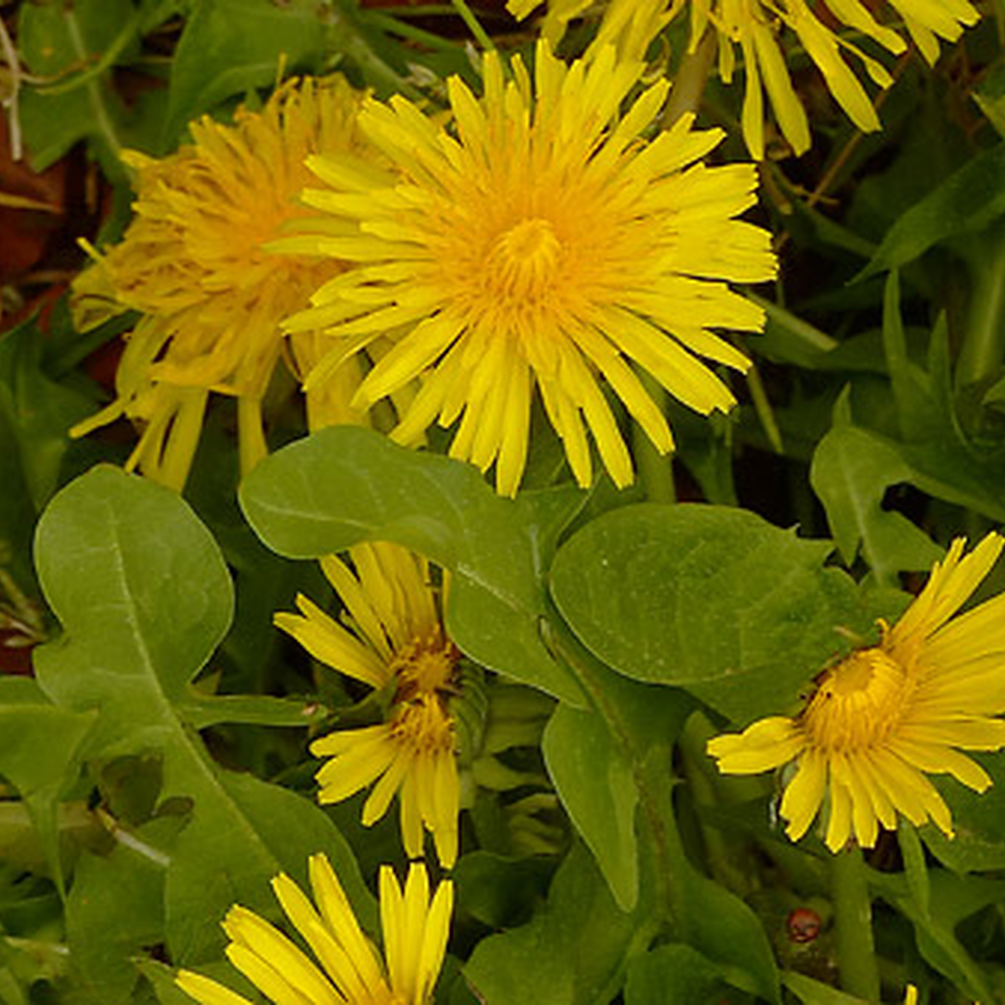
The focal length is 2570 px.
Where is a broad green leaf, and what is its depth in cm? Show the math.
Position in the image: (144, 688)
Edge pixels: (84, 480), (245, 902)
Span in the image = √((245 − 84)² + (902 − 480)²) = 452 px
Actual span ≈ 4.1 cm
Depth = focal length × actual span ÷ span in the image = 2570 × 4.1 ÷ 452 = 23.3 cm
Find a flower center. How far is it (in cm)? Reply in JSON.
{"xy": [857, 703], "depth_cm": 21.3}
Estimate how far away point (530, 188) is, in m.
0.223
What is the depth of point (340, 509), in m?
0.220
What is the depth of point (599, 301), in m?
0.222
